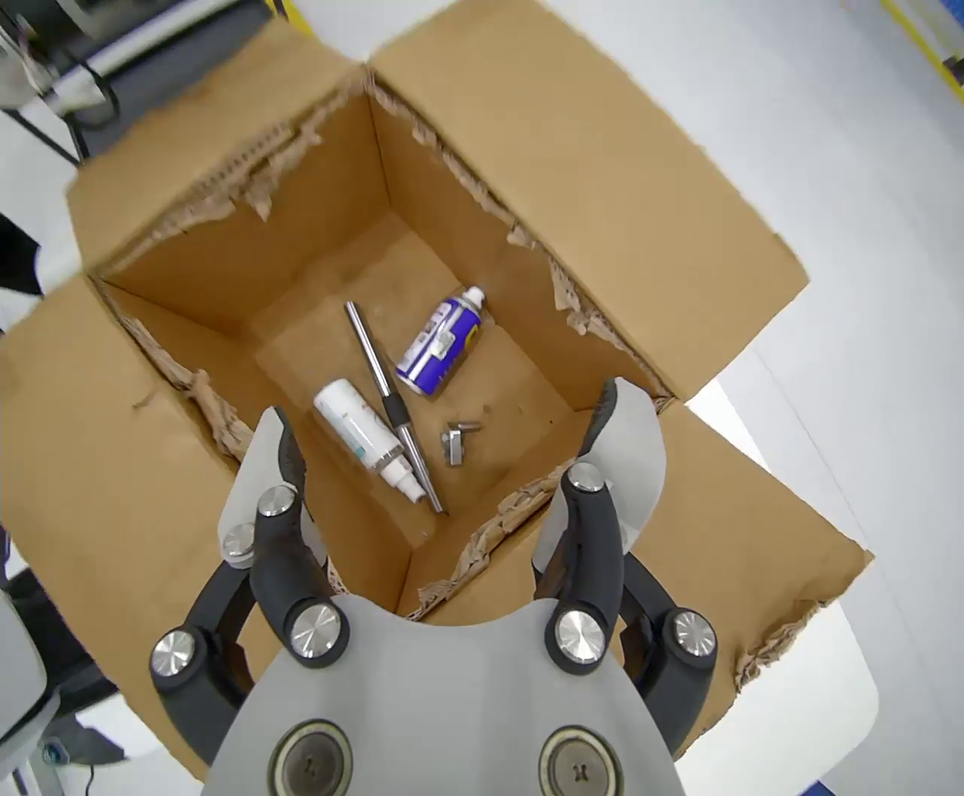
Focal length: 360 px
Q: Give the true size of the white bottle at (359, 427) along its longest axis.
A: 12.9 cm
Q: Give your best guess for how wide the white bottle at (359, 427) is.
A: 3.6 cm
